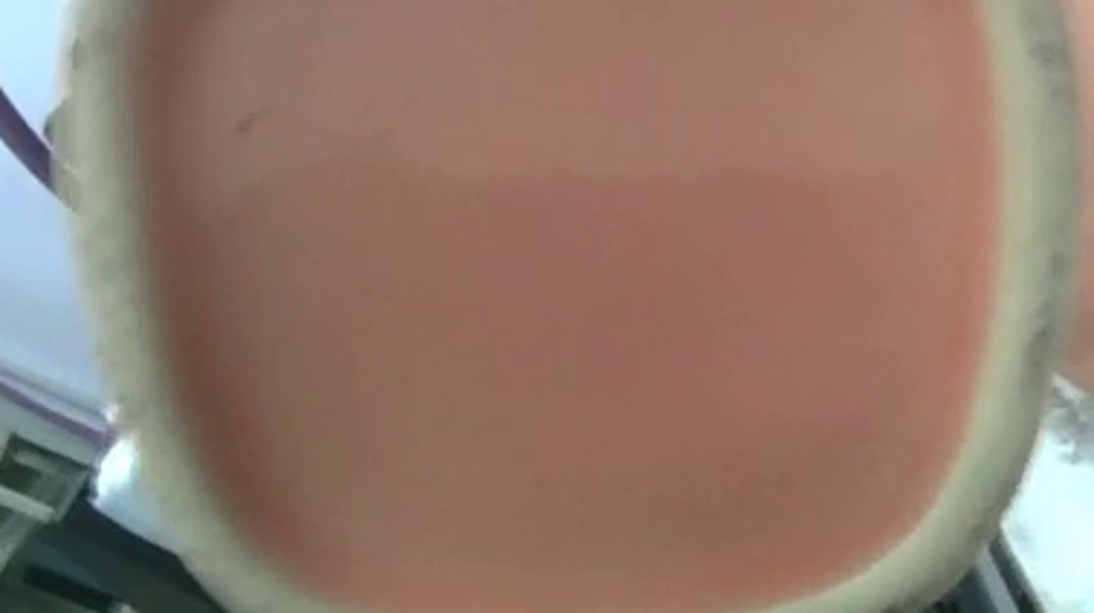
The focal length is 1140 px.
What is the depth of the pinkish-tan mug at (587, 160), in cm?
5.7
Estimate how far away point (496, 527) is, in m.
0.066
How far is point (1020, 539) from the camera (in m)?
0.559
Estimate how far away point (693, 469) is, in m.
0.065
